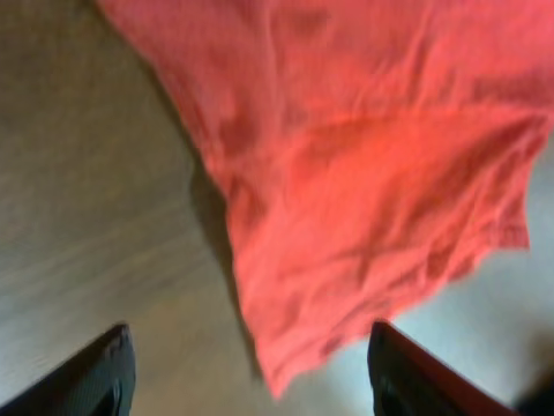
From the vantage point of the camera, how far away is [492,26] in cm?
18.1

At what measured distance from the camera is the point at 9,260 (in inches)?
5.10

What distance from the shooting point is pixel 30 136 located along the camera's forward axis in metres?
0.119

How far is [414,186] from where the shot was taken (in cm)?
20.0

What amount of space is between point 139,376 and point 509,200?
0.232 meters

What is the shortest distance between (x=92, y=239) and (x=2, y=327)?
0.049m

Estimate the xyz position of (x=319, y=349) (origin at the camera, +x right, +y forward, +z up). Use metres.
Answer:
(0.024, 0.218, -0.082)

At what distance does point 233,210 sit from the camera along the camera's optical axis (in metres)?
0.152

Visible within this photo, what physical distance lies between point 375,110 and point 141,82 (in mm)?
100

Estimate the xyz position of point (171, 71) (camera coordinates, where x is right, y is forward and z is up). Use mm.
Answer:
(-36, 126, 47)

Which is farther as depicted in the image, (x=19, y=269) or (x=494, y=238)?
(x=494, y=238)

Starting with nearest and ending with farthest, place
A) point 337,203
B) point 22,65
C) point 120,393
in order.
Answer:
point 120,393 < point 22,65 < point 337,203

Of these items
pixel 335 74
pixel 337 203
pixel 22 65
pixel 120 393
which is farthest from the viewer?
pixel 337 203

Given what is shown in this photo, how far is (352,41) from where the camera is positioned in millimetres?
153

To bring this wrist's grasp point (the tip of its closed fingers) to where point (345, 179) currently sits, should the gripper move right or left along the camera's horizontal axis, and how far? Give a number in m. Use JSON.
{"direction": "right", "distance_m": 0.038}

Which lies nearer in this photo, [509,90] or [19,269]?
[19,269]

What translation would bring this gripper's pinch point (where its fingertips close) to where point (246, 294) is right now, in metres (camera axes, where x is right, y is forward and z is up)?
(-0.008, 0.082, -0.007)

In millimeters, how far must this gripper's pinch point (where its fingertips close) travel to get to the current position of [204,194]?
74

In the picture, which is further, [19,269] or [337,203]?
[337,203]

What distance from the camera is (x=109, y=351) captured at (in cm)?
7.6

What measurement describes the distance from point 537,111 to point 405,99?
0.097m

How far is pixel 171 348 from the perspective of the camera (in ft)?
0.577

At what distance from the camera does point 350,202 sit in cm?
18.5

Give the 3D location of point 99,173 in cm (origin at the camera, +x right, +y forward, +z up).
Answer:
(-6.5, 13.2, 1.2)

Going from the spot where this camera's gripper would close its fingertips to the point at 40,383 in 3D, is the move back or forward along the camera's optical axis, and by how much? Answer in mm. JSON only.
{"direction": "back", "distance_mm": 33}

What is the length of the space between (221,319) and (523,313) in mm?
272

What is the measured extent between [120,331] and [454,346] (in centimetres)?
27.9
